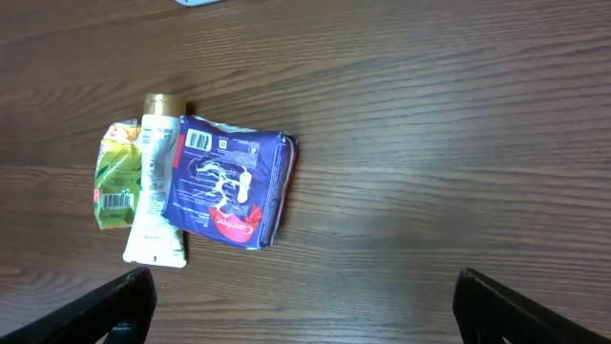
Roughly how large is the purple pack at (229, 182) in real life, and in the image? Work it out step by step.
Actual span ~ 12.8 cm
Edge pixels: (172, 171), (284, 194)
Apparent span = sqrt((284 - 172)**2 + (194 - 171)**2) = 114 px
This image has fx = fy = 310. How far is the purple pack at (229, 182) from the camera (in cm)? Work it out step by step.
Distance = focal length * actual span / apparent span = 310 * 12.8 / 114 = 34.8 cm
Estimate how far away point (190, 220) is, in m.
0.34
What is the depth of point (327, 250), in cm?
34.8
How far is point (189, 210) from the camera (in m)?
0.34
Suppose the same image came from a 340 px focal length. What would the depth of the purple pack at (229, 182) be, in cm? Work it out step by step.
Distance = focal length * actual span / apparent span = 340 * 12.8 / 114 = 38.2 cm
